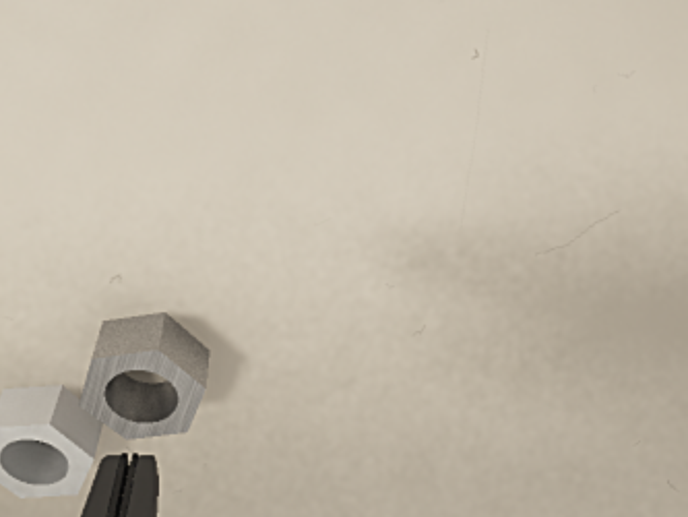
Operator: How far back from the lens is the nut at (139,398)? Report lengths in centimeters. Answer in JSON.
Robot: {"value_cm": 20.5}
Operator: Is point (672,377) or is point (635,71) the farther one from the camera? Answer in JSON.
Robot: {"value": "point (672,377)"}
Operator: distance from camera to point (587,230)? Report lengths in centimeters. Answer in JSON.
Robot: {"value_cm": 19.5}
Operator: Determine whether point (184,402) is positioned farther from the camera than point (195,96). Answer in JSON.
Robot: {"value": true}
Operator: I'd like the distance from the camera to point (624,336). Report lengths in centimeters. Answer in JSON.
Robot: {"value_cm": 21.6}
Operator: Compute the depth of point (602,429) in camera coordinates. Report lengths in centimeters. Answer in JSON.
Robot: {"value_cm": 23.8}
